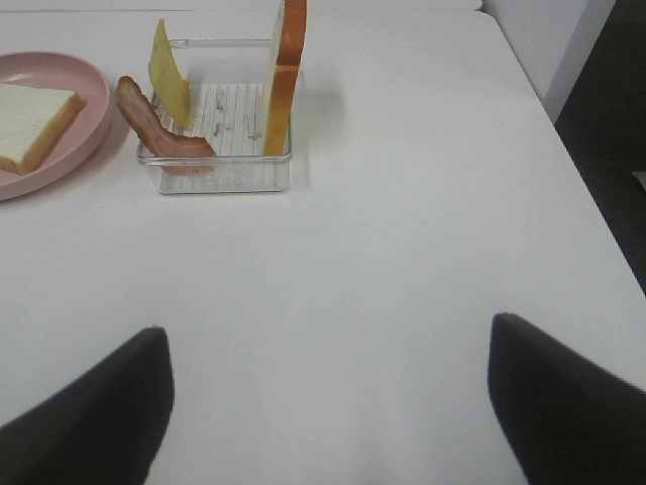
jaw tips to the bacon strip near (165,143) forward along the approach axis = 34.4 cm
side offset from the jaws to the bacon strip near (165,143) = left by 13.2 cm
